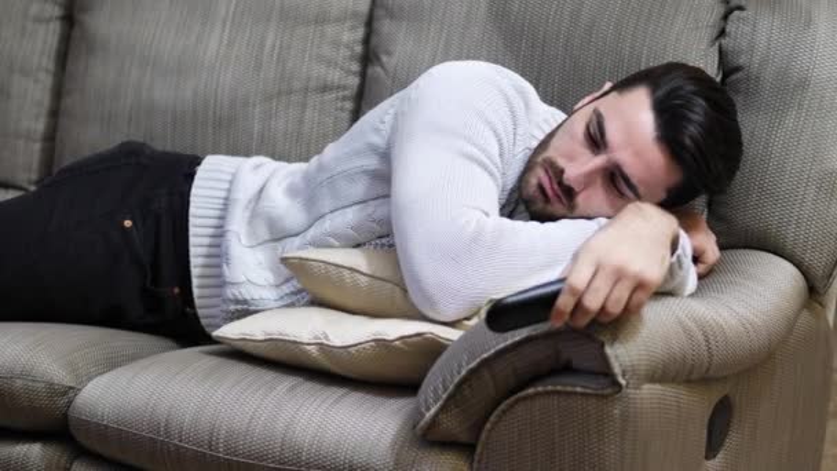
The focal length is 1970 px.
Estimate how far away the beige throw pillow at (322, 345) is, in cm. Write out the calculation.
Edge pixels: (219, 329), (438, 357)
Actual size ≈ 26.1 cm
Size in pixels = √((438 - 219)² + (357 - 329)²) = 221 px
Distance = focal length · actual size / size in pixels = 1970 · 26.1 / 221 = 232.7 cm
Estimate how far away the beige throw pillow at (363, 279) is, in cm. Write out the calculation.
Edge pixels: (282, 258), (426, 319)
Actual size ≈ 19.0 cm
Size in pixels = √((426 - 282)² + (319 - 258)²) = 156 px
Distance = focal length · actual size / size in pixels = 1970 · 19.0 / 156 = 239.9 cm
